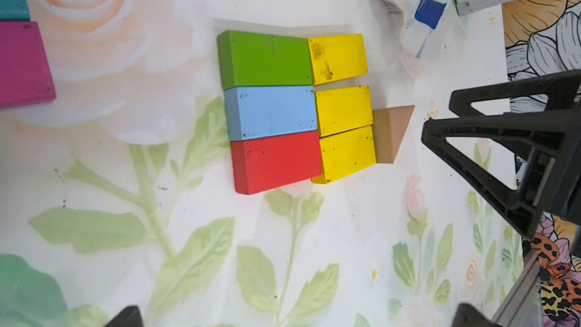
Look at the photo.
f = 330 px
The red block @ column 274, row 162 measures 29 mm across.
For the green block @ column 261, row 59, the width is 29 mm.
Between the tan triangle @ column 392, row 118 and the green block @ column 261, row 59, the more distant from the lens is the tan triangle.
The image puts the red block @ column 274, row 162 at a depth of 203 mm.
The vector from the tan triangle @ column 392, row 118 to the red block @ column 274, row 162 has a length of 109 mm.
